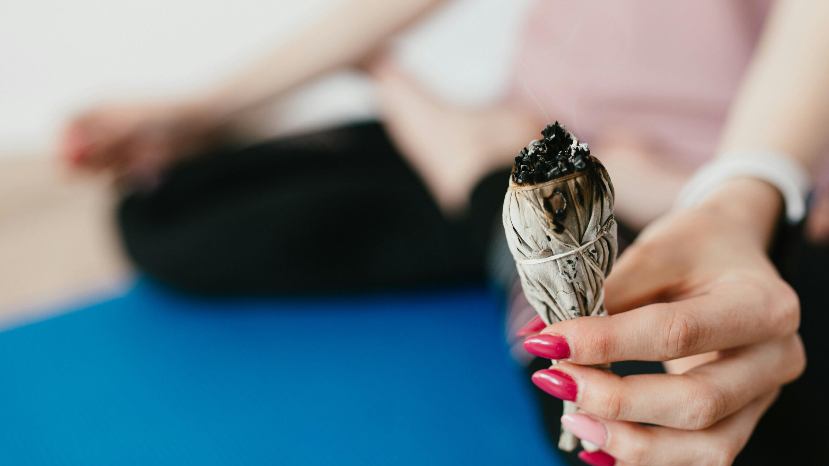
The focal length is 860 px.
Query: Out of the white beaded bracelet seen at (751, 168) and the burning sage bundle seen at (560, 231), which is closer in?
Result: The burning sage bundle
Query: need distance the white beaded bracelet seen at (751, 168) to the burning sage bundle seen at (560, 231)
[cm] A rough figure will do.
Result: About 15 centimeters
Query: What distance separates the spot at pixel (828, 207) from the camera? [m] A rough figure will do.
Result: About 0.54 meters
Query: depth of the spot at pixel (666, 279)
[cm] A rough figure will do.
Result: About 33 centimeters
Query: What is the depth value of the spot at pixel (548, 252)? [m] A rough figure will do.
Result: About 0.28 meters
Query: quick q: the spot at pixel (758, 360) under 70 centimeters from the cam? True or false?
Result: True
